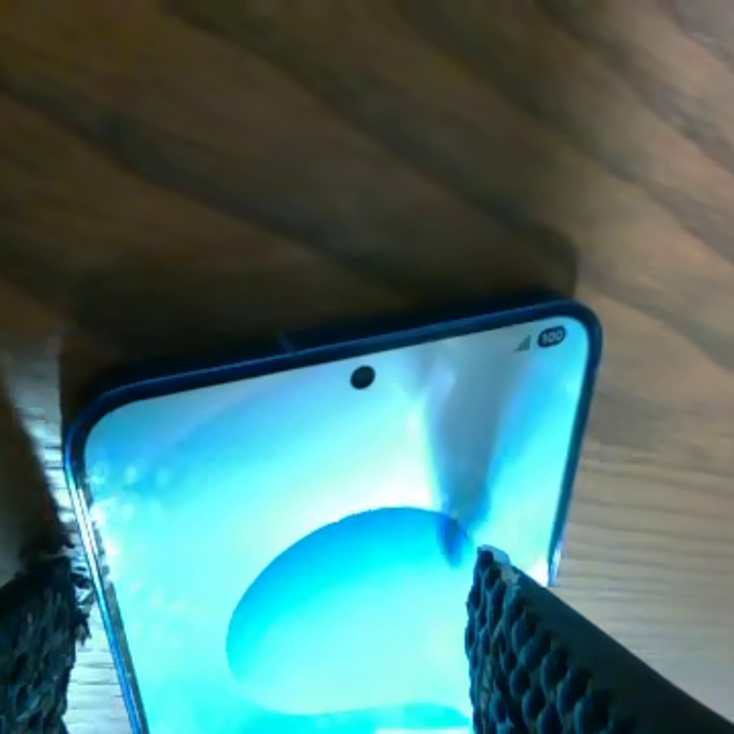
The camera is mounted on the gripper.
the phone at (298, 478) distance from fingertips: 2.0 cm
